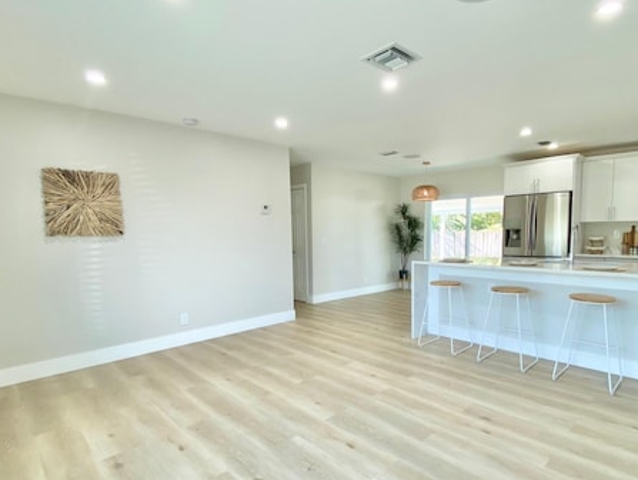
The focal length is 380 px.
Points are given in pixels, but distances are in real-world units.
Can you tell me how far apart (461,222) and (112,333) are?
6374 millimetres

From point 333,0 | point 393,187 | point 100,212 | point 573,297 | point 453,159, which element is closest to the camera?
point 333,0

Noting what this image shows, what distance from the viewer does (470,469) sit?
77.8 inches

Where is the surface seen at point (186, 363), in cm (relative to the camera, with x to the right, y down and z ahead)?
(-134, 128, 393)

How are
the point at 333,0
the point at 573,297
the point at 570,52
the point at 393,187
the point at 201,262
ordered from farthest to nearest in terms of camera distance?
the point at 393,187, the point at 201,262, the point at 573,297, the point at 570,52, the point at 333,0

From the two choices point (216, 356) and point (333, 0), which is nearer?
point (333, 0)

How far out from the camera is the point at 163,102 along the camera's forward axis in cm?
378

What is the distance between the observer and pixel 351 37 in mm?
2478

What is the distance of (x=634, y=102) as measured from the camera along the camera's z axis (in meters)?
3.38

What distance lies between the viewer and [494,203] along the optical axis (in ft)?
23.4

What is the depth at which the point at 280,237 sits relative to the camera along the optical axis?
5.53m

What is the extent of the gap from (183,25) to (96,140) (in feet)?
7.13

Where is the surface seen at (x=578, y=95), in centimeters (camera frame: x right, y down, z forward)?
(235, -130, 327)

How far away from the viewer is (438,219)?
8.08m

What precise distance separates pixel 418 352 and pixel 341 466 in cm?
216

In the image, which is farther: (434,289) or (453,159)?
(453,159)

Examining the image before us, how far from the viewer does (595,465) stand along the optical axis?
1930 millimetres

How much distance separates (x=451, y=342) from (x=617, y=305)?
1.67 metres

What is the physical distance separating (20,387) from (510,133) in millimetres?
5780

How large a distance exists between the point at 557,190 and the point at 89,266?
6.06 metres

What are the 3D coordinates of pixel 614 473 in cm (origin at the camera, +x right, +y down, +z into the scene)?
(164, 130, 185)

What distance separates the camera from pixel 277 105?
375 cm

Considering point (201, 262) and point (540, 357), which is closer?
point (540, 357)
